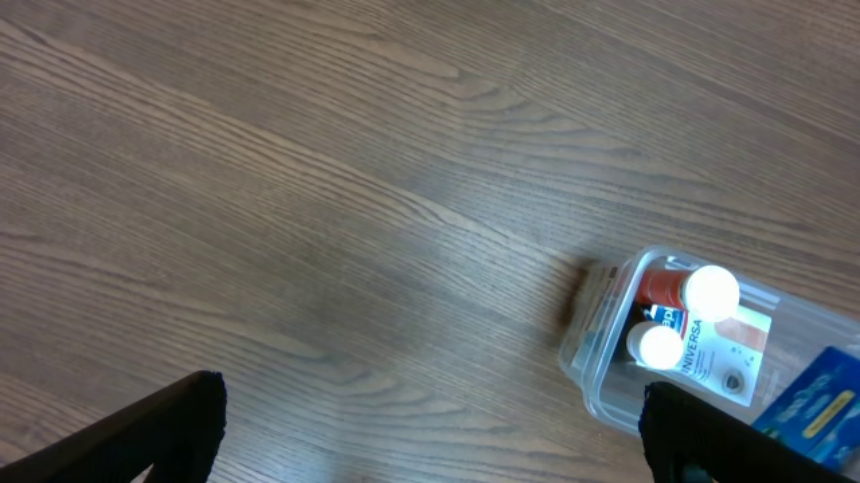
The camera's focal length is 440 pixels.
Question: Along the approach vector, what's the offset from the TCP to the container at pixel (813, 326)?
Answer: 195mm

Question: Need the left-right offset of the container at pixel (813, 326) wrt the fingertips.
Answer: 289mm right

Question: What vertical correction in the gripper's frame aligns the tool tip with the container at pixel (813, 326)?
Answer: 129mm down

